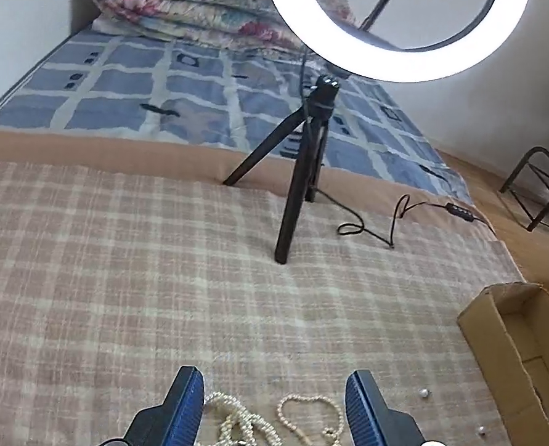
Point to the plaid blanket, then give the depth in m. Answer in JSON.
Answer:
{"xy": [55, 324], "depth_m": 0.276}

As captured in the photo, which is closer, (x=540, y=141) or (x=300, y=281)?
(x=300, y=281)

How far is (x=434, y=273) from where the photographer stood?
50.4 centimetres

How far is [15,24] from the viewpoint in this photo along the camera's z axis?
530 mm

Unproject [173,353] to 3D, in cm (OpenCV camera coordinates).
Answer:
(-8.5, 10.7, 29.7)

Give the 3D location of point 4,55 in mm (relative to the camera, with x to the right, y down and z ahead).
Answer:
(-497, -340, 531)

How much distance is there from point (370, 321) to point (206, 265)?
186 mm

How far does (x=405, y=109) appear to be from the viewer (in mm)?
1793

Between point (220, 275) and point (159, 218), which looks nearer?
point (220, 275)

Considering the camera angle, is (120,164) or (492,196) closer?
(120,164)

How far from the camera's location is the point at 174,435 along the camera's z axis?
3.05 inches

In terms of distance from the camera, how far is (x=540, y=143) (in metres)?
1.97

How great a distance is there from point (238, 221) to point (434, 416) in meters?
0.31

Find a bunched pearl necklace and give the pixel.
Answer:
(234,441)

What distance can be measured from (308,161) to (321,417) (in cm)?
25.7

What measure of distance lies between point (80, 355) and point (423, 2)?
1.79m

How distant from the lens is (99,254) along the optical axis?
13.72 inches

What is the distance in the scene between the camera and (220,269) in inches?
15.16

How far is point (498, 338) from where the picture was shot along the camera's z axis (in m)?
0.37
